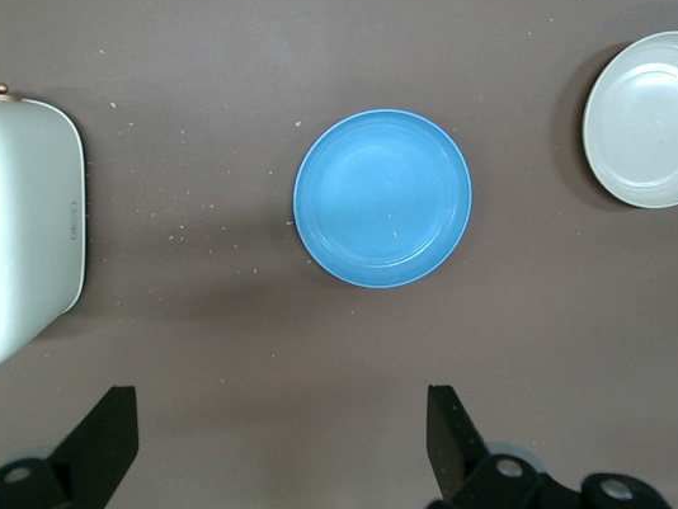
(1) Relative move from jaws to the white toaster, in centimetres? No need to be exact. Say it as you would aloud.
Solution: twenty-three centimetres left / nine centimetres up / twenty-one centimetres forward
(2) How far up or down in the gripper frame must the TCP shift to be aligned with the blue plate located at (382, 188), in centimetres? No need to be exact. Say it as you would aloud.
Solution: five centimetres up
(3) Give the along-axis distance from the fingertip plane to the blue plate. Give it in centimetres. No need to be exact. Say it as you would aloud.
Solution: forty centimetres
